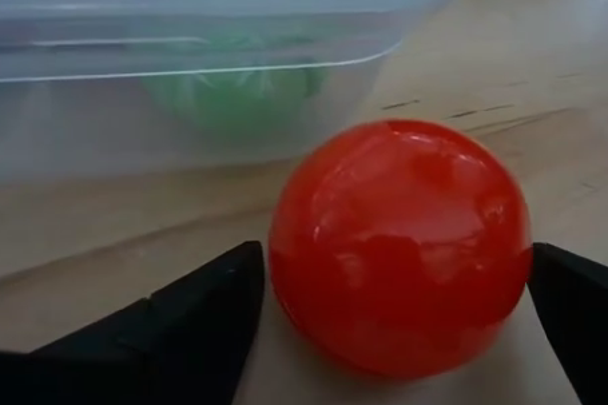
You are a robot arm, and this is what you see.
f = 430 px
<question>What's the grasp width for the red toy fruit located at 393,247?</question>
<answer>5.4cm</answer>
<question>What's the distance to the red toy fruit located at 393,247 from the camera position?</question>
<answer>8.1cm</answer>
